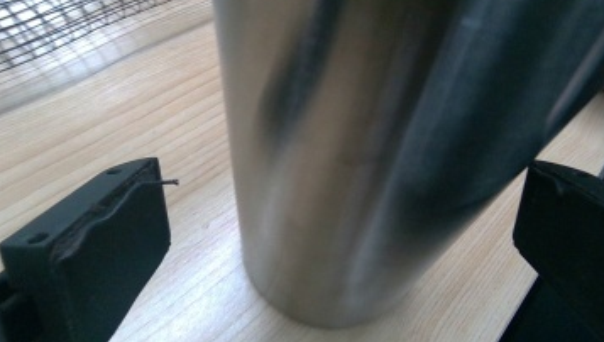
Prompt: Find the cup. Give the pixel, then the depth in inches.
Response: x=357, y=144, 2.9 in

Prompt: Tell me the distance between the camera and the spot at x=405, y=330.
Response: The depth is 6.3 in.

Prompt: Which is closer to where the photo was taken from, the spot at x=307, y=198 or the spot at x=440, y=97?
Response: The spot at x=440, y=97 is closer.

